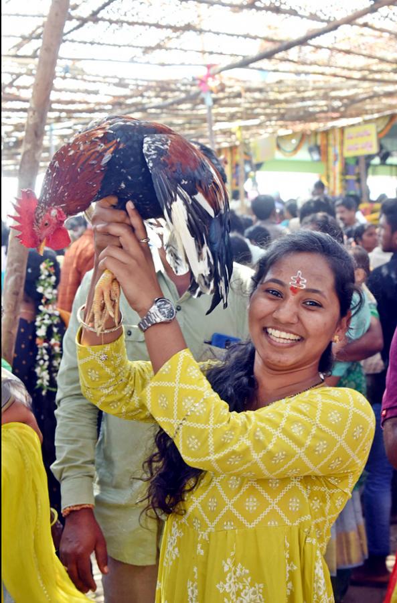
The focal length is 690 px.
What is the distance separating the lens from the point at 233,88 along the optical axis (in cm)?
871

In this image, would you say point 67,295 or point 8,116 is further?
point 8,116

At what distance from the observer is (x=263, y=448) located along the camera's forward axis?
142 centimetres

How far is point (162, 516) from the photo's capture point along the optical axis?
6.21 ft

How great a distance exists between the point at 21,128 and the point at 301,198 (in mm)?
4529

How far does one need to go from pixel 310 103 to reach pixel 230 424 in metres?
9.25

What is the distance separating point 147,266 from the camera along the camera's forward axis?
4.85ft

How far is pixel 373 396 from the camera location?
4086 mm

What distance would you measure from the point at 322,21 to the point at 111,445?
4444mm

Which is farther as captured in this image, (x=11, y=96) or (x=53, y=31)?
(x=11, y=96)

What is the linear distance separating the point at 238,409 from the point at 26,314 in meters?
2.31

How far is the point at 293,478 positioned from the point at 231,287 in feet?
2.61

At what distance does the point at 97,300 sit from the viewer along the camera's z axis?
1562 millimetres

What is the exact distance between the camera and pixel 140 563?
2131mm

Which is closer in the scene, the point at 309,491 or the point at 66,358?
the point at 309,491

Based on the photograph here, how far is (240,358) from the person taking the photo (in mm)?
1816

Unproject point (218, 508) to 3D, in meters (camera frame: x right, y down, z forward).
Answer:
(0.05, 0.47, 1.55)

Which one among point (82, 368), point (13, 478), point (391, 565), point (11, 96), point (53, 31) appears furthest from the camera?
point (11, 96)

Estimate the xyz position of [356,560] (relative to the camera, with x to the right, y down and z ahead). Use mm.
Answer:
(741, 1214, 3230)

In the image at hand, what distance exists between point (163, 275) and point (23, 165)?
0.67m

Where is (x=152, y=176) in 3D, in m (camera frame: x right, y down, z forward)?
(-0.11, -0.29, 1.60)

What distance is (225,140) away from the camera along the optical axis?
44.5 feet

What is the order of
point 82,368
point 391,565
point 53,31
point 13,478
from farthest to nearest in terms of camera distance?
point 391,565 → point 53,31 → point 82,368 → point 13,478
